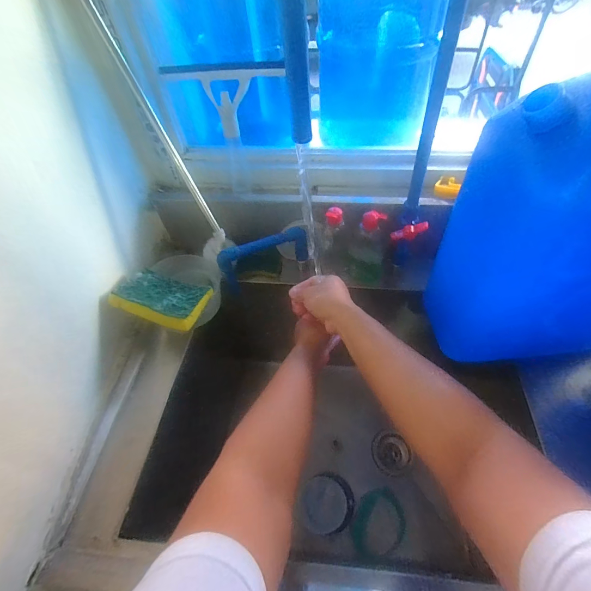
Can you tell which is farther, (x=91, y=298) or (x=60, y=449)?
(x=91, y=298)

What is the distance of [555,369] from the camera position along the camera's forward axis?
540mm

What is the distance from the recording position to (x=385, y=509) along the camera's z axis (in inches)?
29.41

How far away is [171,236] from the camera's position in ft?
2.465

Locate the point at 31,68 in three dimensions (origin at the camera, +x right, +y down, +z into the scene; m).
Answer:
(-0.334, -0.290, 0.427)

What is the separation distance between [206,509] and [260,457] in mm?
62

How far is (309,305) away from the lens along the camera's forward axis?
46.1cm

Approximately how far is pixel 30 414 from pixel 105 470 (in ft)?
0.508

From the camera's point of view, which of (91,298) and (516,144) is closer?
(516,144)

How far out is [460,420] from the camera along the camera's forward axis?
0.305 m

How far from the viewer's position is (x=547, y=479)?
24.6 centimetres

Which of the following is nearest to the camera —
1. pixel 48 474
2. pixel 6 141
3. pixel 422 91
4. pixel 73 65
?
pixel 6 141

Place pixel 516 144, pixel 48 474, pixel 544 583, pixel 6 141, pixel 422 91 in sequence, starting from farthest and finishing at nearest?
pixel 422 91 → pixel 48 474 → pixel 6 141 → pixel 516 144 → pixel 544 583

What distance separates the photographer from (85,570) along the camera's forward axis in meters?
0.406

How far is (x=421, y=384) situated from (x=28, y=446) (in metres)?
0.478

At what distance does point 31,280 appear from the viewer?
1.366 feet

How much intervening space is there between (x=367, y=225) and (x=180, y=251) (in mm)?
446

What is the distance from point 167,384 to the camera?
582 millimetres

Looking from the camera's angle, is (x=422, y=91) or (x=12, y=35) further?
(x=422, y=91)

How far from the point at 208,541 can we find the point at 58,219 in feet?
1.491

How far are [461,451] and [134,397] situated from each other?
1.694 feet

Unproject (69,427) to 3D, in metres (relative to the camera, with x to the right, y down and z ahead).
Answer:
(-0.325, 0.191, 0.484)

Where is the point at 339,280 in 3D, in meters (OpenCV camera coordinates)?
(0.069, -0.022, 0.489)
